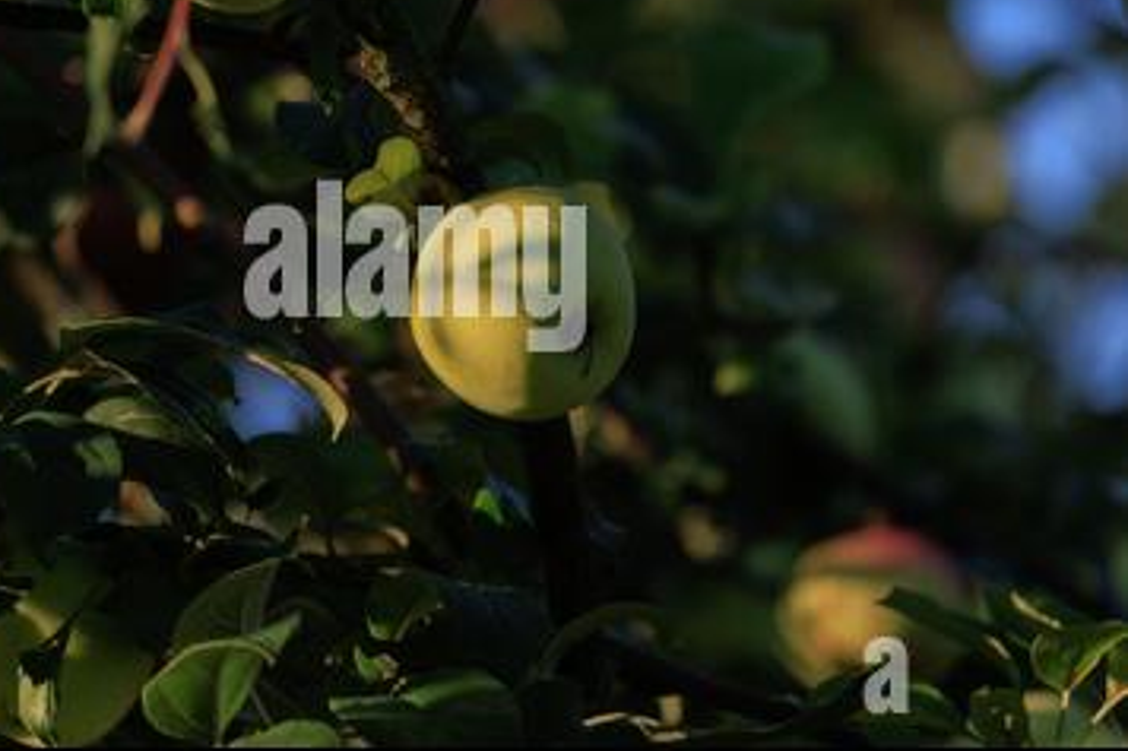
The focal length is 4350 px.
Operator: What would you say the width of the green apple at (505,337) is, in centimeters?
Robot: about 7 cm
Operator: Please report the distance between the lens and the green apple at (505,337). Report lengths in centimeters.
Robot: about 128 cm
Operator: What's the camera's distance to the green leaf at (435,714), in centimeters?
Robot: about 123 cm
